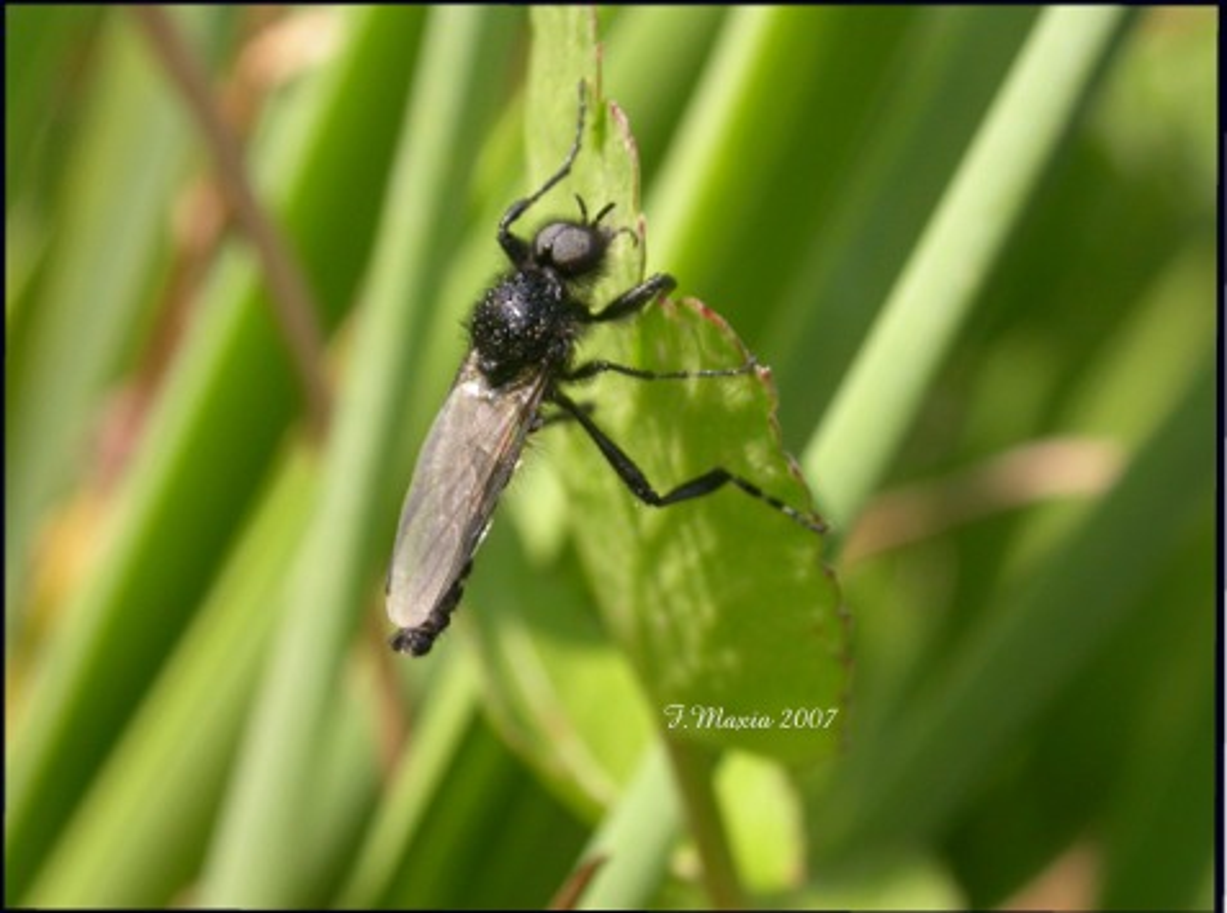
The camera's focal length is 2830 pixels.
the black fly major axis length - 0.5 inches.
the green leaf at (716, 549) distance from lens - 2.1 inches.
measured depth of the black fly - 2.5 inches.
real distance the black fly at (513, 407) to the green leaf at (716, 549) - 0.5 inches.
